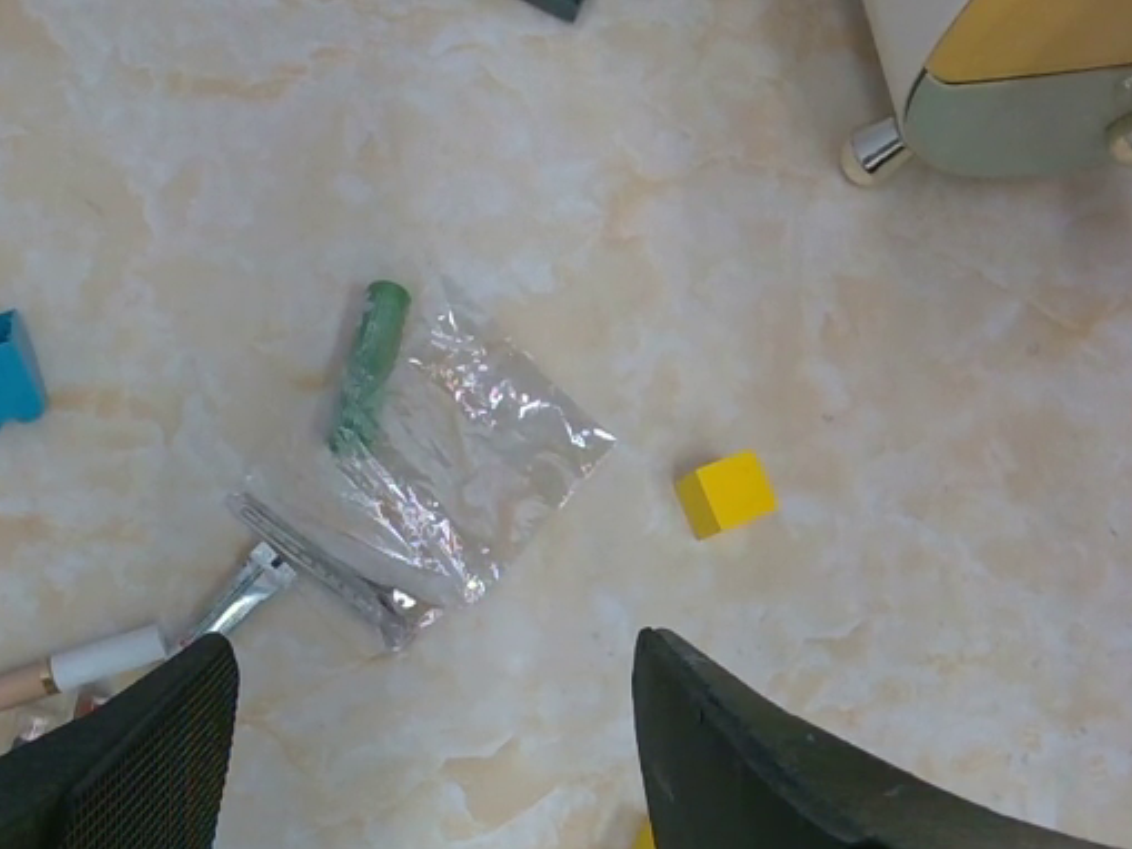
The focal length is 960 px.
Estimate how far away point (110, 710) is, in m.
0.109
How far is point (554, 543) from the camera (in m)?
0.376
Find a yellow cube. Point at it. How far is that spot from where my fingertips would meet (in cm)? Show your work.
Where the fingertips would meet: at (433, 654), depth ≈ 14.9 cm
Yellow cube: at (721, 494), depth ≈ 36.0 cm
Forward = object depth − fingertip depth = 36.0 − 14.9 = 21.1 cm
Right of the fingertips ≈ 10.8 cm
Down from the fingertips ≈ -3.2 cm
Distance = √(forward² + right² + down²) = √(21.1² + 10.8² + (-3.2)²) = 23.9 cm
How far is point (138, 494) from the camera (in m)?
0.365
